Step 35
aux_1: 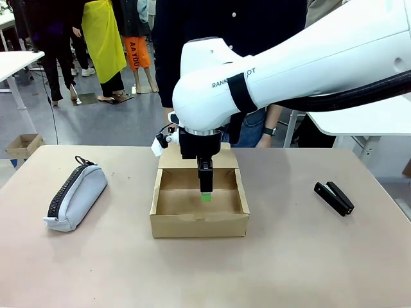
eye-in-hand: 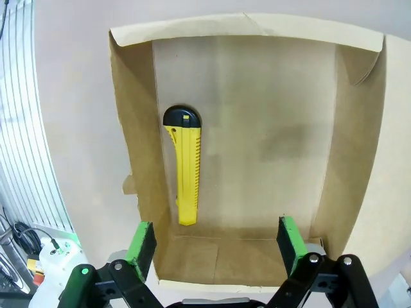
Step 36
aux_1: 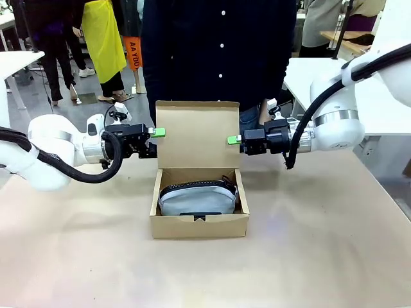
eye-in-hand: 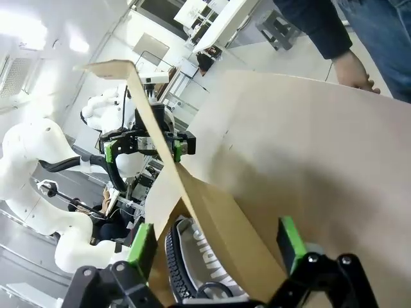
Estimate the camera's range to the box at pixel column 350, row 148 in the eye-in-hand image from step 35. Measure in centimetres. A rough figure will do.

18

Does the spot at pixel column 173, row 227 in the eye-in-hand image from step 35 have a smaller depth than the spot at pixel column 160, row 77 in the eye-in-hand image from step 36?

Yes.

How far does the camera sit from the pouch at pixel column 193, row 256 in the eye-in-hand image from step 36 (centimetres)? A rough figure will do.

28

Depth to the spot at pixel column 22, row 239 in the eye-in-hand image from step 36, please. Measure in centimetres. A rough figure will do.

258

